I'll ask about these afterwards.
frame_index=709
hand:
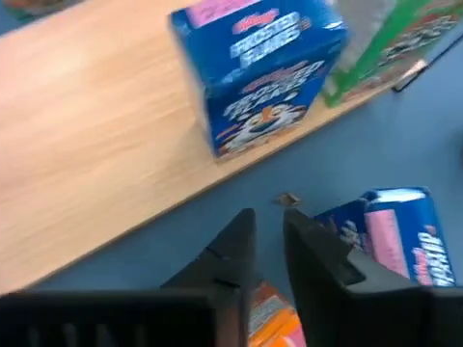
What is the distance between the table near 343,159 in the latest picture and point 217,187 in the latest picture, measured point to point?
4.6 inches
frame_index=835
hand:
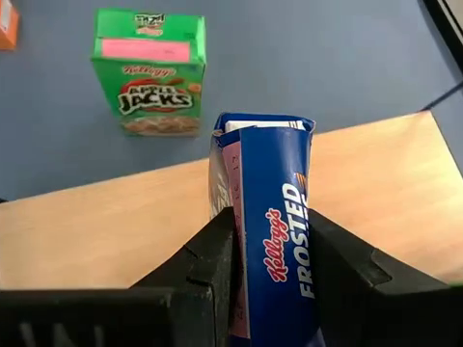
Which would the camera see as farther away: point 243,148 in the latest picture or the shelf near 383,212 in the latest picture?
the shelf near 383,212 in the latest picture
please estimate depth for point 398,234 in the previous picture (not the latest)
5.9 inches
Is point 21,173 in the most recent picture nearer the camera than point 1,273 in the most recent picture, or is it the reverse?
point 1,273 in the most recent picture
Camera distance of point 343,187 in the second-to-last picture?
11.0 inches
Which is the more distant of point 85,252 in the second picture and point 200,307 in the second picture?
point 85,252 in the second picture
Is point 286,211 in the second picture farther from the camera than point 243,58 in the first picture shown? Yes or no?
no
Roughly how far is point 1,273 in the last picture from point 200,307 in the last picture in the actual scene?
9.2 inches
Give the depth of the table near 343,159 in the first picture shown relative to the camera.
11.3 inches
